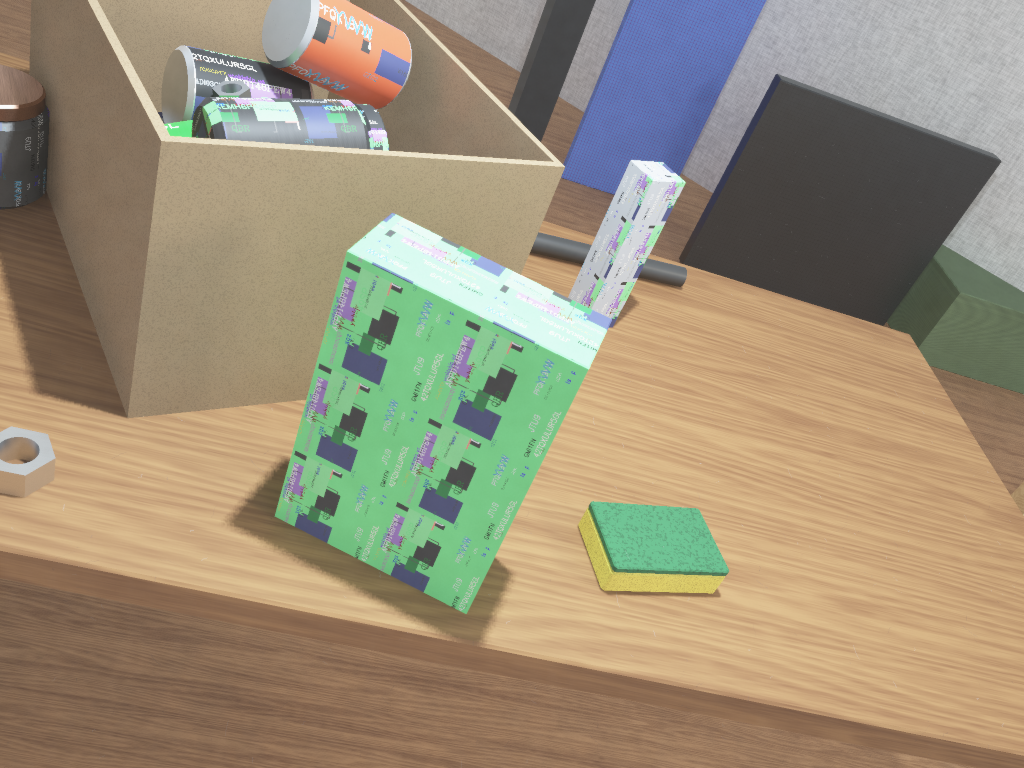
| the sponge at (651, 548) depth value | 69.2 centimetres. |
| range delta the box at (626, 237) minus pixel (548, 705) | -82.4 centimetres. |
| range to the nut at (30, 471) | 56.5 centimetres. |
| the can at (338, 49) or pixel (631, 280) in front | The can at (338, 49). |
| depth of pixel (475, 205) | 68.1 centimetres. |
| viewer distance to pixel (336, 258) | 64.9 centimetres. |
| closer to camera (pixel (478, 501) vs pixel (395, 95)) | Pixel (478, 501). |
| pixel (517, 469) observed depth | 54.4 centimetres. |
